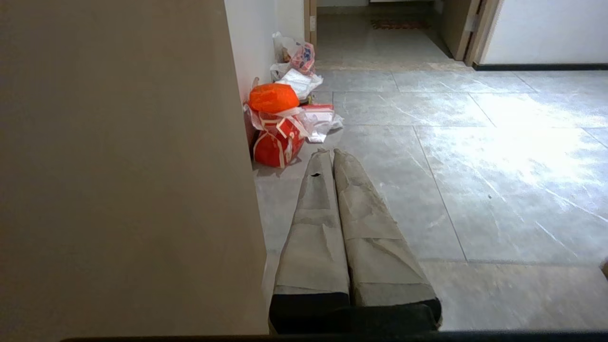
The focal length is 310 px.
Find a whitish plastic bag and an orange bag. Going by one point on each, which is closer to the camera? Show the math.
Whitish plastic bag: pixel (302, 83), depth ≈ 164.9 cm
Orange bag: pixel (273, 98), depth ≈ 114.3 cm
Compare the depths: 114.3 < 164.9
Answer: orange bag
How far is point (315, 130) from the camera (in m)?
1.466
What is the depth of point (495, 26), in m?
1.920
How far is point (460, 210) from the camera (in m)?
1.078
